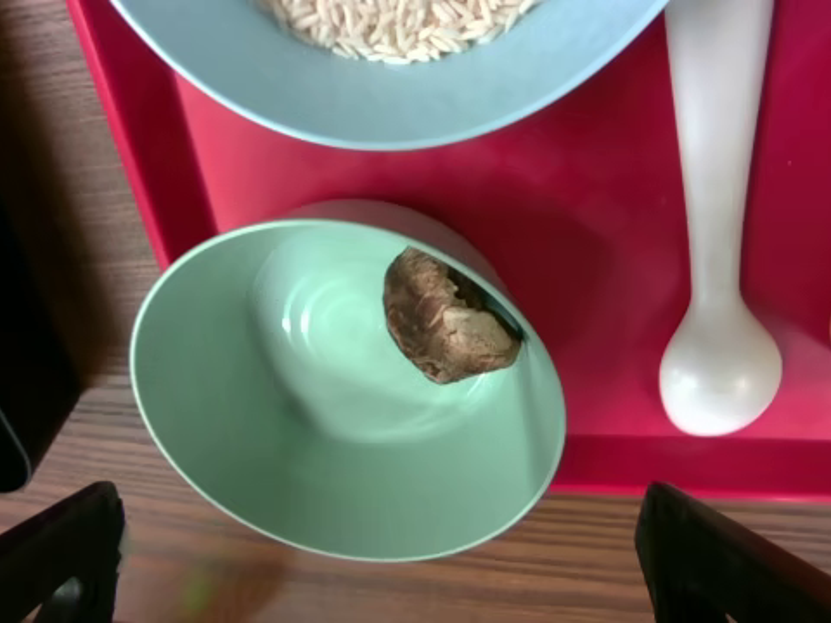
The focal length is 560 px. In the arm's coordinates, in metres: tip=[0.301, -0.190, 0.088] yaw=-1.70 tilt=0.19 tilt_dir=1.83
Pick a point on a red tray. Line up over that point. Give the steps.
Red tray: at (554, 191)
Spot straight below the gripper: (421, 332)
Offset right in the image ≈ 0.032 m
Offset up in the image ≈ 0.028 m
Image right, in the arm's axes = (cos(yaw), sin(yaw)) = (cos(-1.70), sin(-1.70)) = (-0.129, -0.992)
Image up, in the arm's axes = (-sin(yaw), cos(yaw)) = (0.992, -0.129)
Move = offset right × image right + offset up × image up = 0.032 × (-0.129, -0.992) + 0.028 × (0.992, -0.129) = (0.024, -0.035) m
Goal = tip + move = (0.301, -0.190) + (0.024, -0.035) = (0.325, -0.225) m
Length of the move = √(0.024² + (-0.035)²) = 0.042 m
Already lined up (within 0.02 m)? 0.042 ≥ 0.02, so no
